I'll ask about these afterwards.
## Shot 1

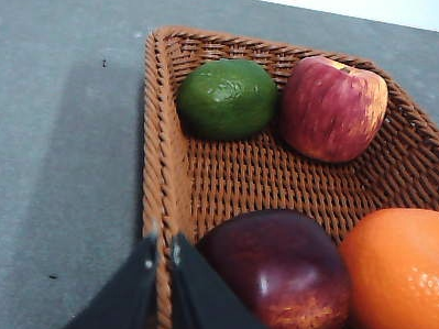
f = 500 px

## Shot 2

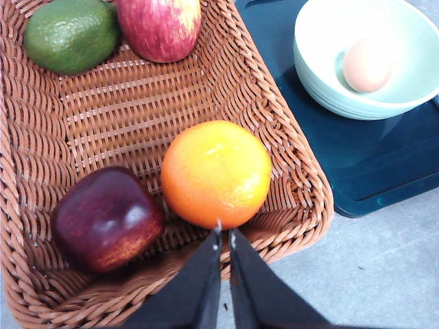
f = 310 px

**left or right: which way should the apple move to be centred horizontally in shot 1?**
Left.

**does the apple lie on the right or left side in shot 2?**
Left.

